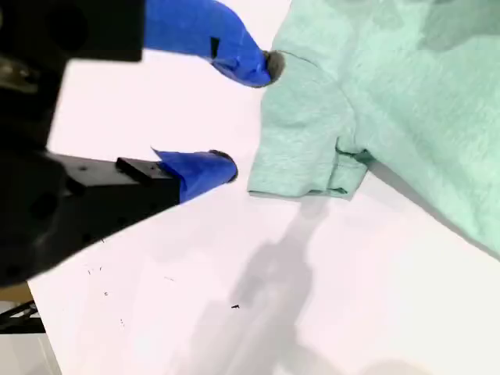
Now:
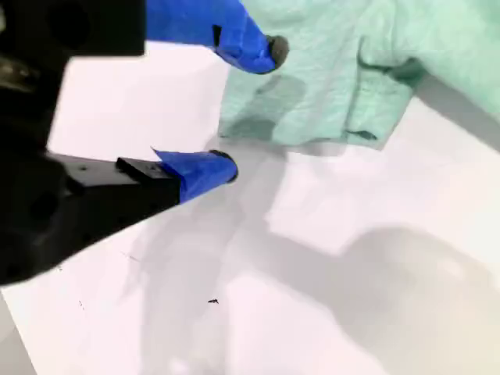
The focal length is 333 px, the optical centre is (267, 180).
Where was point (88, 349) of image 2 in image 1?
[123, 352]
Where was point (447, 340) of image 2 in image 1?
[387, 303]
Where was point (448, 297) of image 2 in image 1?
[386, 275]
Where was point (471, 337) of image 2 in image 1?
[401, 299]
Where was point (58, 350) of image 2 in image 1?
[93, 357]
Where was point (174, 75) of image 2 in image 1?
[208, 137]
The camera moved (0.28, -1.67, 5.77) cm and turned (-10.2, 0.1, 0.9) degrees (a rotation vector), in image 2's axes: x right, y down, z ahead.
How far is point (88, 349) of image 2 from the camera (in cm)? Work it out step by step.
Same point in image 1: (123, 352)
Lens distortion: too large to triangulate
Estimated depth ≈ 18.4 cm
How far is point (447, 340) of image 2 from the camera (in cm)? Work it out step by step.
Same point in image 1: (387, 303)
Lens distortion: too large to triangulate
Estimated depth ≈ 8.9 cm
